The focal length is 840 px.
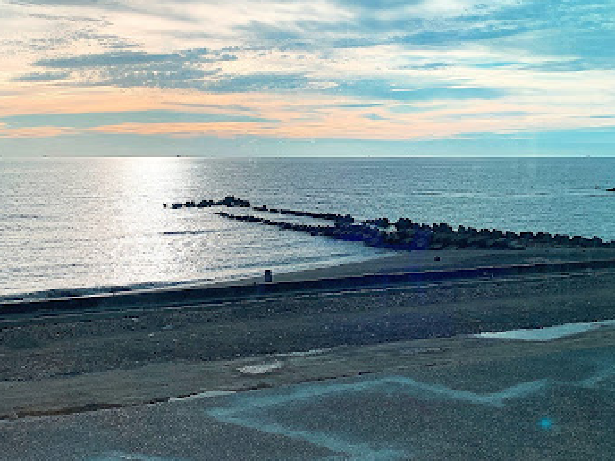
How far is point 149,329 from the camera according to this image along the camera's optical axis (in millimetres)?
12572

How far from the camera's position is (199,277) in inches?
1441

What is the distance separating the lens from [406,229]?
56.2 m

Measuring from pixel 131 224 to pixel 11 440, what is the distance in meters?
67.3

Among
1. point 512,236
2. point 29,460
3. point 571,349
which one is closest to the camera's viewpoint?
point 29,460

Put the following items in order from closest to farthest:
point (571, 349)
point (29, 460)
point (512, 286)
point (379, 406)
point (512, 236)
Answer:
point (29, 460), point (379, 406), point (571, 349), point (512, 286), point (512, 236)

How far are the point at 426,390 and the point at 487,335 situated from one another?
3.95 m

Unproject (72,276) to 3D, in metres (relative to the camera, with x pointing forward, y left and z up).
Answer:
(40.08, 10.93, -2.10)

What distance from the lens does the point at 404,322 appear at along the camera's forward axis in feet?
42.8

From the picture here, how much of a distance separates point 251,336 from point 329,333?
115 cm

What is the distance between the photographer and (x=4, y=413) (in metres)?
7.91

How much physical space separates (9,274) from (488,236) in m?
26.1

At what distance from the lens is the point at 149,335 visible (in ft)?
39.9

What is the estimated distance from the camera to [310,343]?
11507 millimetres

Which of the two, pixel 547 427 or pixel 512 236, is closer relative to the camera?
pixel 547 427

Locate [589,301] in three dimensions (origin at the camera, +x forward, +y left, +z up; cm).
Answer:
(1508, -514, -130)

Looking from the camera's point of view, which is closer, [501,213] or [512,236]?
[512,236]

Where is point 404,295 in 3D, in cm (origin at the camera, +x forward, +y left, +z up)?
(1565, -183, -122)

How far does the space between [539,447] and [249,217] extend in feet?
235

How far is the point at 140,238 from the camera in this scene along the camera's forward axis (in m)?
60.7

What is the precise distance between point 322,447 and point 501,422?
163 cm

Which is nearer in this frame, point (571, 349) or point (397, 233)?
point (571, 349)

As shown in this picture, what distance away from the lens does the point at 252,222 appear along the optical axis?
73382mm
